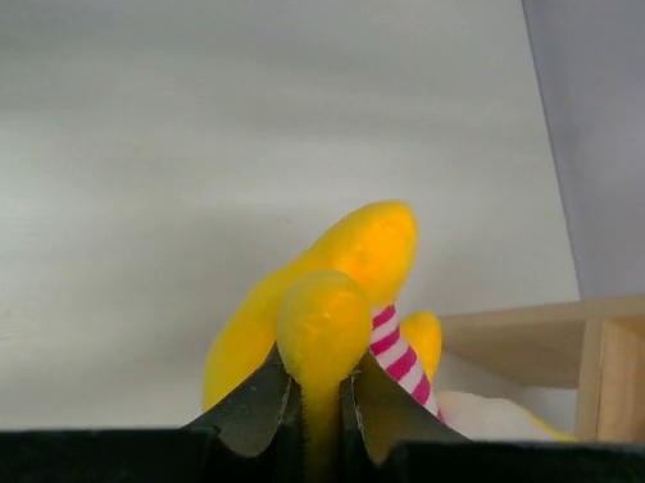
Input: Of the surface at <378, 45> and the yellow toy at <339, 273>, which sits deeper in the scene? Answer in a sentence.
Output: Of the surface at <378, 45> and the yellow toy at <339, 273>, the more remote from the camera is the surface at <378, 45>.
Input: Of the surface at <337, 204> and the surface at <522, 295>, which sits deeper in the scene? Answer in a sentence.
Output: Of the surface at <337, 204> and the surface at <522, 295>, the more remote from the camera is the surface at <522, 295>.
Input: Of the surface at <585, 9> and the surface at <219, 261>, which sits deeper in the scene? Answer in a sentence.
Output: Of the surface at <585, 9> and the surface at <219, 261>, the more remote from the camera is the surface at <585, 9>.
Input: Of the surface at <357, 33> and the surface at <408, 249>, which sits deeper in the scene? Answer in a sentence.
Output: Of the surface at <357, 33> and the surface at <408, 249>, the more remote from the camera is the surface at <357, 33>.
